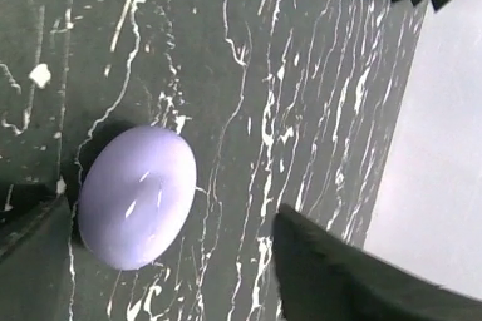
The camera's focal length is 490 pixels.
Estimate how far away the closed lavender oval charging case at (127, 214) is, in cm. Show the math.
True span ≈ 4.6 cm
Edge pixels: (104, 261), (169, 130)
Span in the image = √((169 − 104)² + (261 − 130)²) = 146 px
Distance from the camera = focal length × true span / span in the image = 490 × 4.6 / 146 = 15.4 cm
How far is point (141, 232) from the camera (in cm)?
15.4
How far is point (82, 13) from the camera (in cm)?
13.8
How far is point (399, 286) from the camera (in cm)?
7.8
